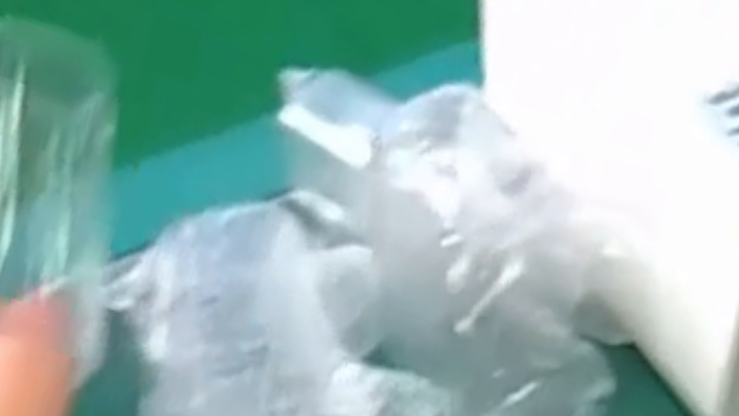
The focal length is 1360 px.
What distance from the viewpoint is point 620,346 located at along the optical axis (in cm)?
40.6

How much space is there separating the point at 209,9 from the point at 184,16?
0.01m

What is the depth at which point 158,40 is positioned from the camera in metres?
0.76

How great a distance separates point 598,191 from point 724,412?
0.07 meters

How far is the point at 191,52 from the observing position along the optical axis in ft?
2.51

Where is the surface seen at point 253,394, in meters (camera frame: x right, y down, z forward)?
(-0.031, 0.050, 0.375)

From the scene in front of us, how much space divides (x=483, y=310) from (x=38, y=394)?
105 millimetres

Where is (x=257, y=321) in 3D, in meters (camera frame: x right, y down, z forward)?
(-0.031, 0.032, 0.394)

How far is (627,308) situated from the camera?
40.4 cm

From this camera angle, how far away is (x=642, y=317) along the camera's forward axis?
1.310ft

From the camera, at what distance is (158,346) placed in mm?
410

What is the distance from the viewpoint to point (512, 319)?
343 millimetres

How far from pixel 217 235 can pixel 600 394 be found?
0.431 feet

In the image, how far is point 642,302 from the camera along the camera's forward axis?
1.287 ft

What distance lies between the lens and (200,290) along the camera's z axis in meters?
0.41

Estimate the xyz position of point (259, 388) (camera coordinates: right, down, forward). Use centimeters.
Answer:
(-2.9, 4.8, 37.5)
